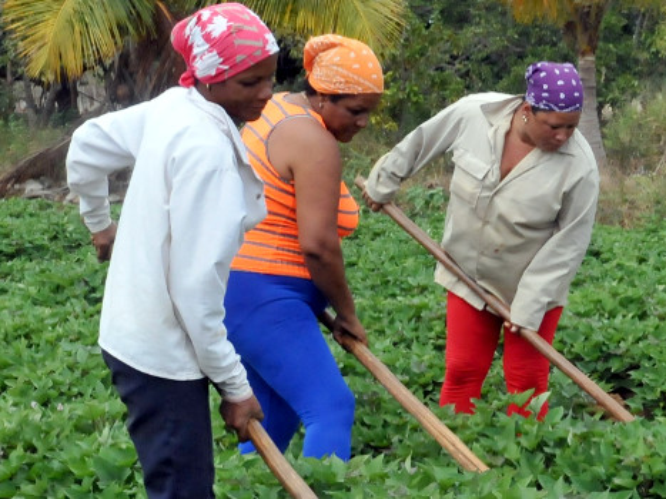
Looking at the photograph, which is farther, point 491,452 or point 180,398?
point 491,452

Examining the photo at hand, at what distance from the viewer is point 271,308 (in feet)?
12.4

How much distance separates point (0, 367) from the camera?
19.1 ft

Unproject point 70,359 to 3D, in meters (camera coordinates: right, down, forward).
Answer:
(-1.29, 0.54, 5.84)

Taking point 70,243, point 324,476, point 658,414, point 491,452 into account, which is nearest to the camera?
point 324,476

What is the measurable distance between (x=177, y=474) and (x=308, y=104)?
55.4 inches

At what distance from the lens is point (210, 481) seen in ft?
9.98

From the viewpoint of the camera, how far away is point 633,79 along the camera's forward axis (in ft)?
72.0

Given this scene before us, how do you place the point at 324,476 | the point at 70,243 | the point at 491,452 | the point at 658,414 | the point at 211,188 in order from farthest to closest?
1. the point at 70,243
2. the point at 658,414
3. the point at 491,452
4. the point at 324,476
5. the point at 211,188

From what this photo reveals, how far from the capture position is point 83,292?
8.61 meters

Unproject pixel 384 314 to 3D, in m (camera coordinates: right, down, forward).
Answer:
(0.31, 0.40, 7.27)

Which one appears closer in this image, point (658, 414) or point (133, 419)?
point (133, 419)

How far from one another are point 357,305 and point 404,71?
12475mm

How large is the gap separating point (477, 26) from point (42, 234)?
12.3 meters

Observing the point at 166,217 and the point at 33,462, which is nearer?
the point at 166,217

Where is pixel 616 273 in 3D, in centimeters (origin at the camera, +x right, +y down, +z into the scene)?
(211, 18, 884)

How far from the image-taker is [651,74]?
23.4 m

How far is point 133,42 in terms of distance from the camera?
15747 mm

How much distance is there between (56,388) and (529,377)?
2.17 m

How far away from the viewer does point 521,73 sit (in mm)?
21385

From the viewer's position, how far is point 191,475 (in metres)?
2.99

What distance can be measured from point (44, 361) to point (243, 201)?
3477 mm

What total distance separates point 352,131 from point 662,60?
2131 cm
